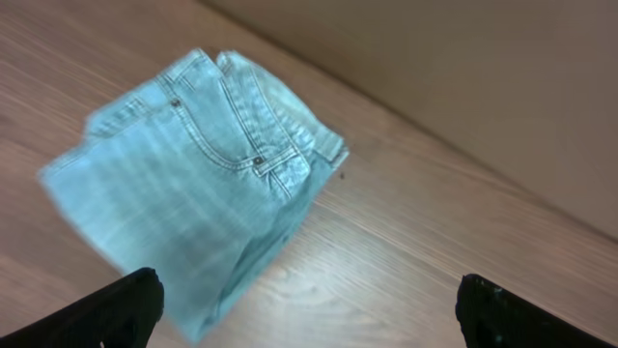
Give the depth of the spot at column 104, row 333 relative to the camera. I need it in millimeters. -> 71
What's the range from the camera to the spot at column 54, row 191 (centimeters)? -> 30.9
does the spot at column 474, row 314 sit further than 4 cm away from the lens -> Yes
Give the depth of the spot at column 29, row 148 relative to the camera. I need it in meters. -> 0.353
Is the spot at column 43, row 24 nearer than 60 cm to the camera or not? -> Yes
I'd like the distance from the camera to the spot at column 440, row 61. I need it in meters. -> 0.304
